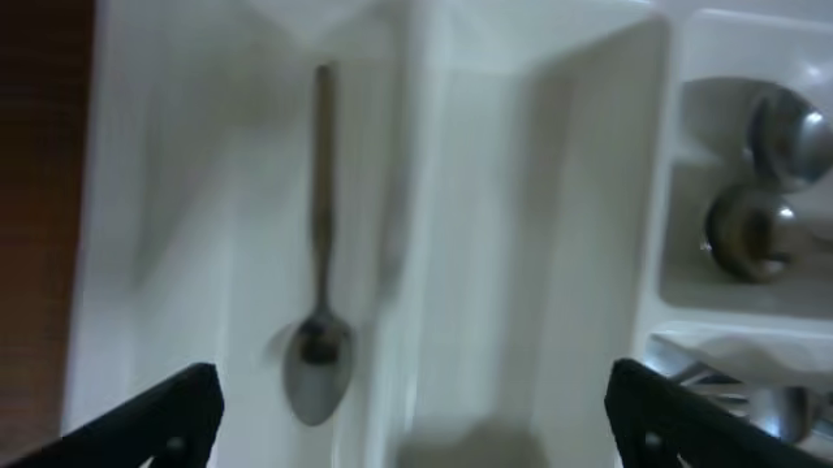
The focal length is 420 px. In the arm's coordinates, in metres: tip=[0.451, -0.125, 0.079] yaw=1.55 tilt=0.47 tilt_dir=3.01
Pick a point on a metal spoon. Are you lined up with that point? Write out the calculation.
Metal spoon: at (319, 355)
Where the gripper would land: (404, 317)
Error right in the picture: about -0.034 m
Error up in the picture: about -0.016 m
Picture right, in the arm's axes = (cos(yaw), sin(yaw)) = (cos(1.55), sin(1.55)) = (0.021, 1.000)
Picture up, in the arm's axes = (-sin(yaw), cos(yaw)) = (-1.000, 0.021)
Move = error right * picture right + error up * picture up = -0.034 * (0.021, 1.000) + (-0.016) * (-1.000, 0.021) = (0.015, -0.034) m
Target = tip + move = (0.451, -0.125) + (0.015, -0.034) = (0.466, -0.159) m
Length of the move = sqrt(0.015^2 + (-0.034)^2) = 0.037 m
Lined up (within 0.02 m)? 0.037 >= 0.02, so no
